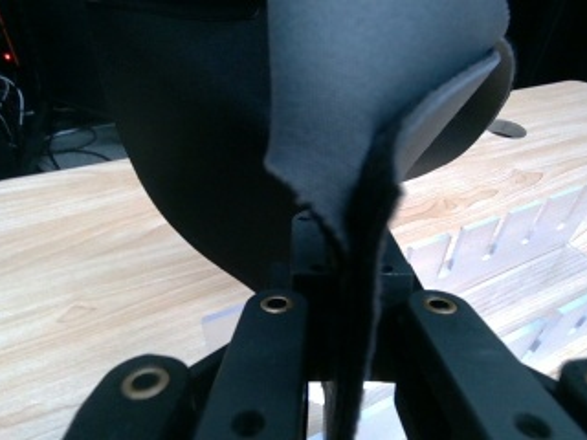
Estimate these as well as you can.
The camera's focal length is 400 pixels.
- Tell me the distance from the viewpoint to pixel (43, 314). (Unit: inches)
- 11.1 in.
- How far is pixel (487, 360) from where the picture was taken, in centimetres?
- 6.0 cm.
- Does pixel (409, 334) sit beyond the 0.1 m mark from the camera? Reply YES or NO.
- NO.
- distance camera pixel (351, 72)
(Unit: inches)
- 2.6 in.
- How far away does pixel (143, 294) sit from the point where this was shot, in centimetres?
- 35.5 cm.
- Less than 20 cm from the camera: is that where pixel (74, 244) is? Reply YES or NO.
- NO.
